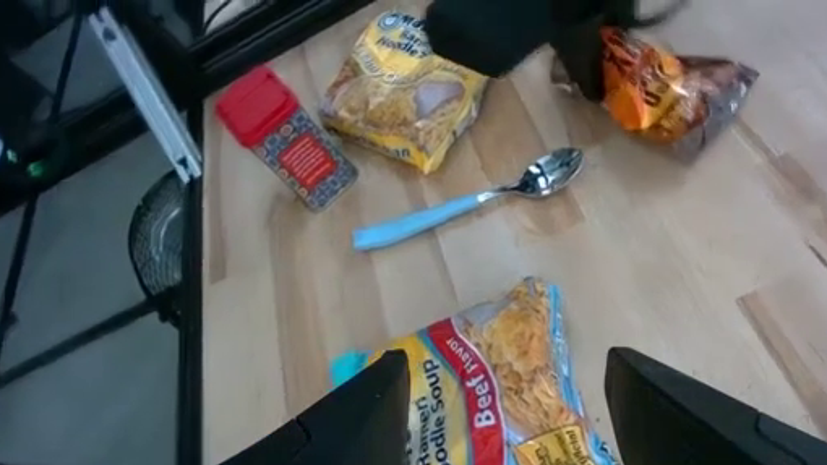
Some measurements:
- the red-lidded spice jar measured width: 1.6 in
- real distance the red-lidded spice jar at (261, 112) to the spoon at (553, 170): 7.3 in
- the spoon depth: 12.5 in
